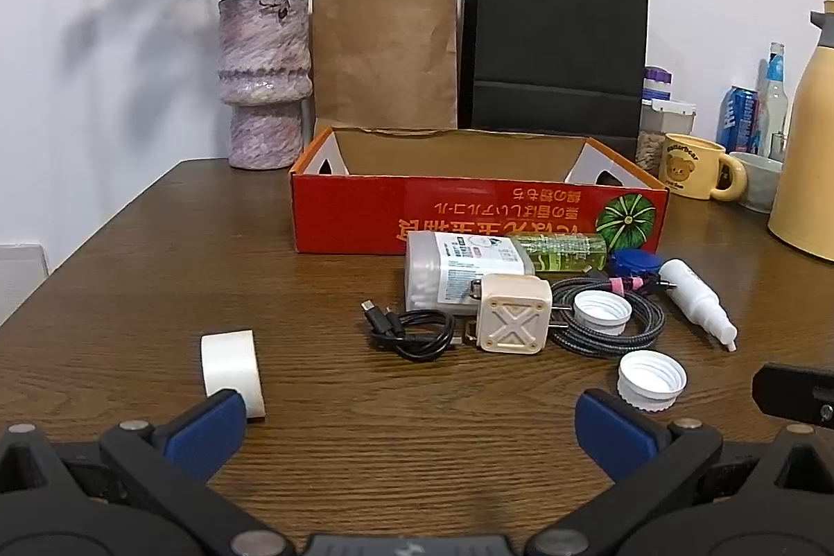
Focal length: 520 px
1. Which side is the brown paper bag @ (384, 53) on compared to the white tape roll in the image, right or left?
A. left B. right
B
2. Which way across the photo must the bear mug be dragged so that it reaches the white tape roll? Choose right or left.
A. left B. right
A
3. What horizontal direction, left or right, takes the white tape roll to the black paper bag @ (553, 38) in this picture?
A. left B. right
B
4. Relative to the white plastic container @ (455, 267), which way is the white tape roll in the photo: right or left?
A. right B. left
B
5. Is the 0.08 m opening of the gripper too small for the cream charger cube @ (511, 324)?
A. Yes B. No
B
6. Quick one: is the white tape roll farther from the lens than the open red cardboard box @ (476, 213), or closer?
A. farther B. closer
B
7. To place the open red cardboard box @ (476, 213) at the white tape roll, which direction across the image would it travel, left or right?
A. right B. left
B
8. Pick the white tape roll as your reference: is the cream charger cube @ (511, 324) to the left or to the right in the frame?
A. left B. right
B
